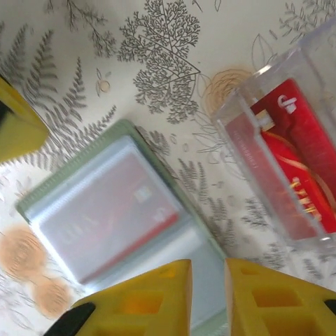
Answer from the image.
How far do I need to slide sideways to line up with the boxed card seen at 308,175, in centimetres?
Approximately 5.6 centimetres right.
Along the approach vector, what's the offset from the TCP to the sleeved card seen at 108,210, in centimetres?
About 8.4 centimetres.
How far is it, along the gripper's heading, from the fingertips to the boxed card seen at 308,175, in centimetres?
The boxed card seen at 308,175 is 6.4 centimetres ahead.
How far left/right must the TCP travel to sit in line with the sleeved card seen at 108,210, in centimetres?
Should be 6.5 centimetres left.
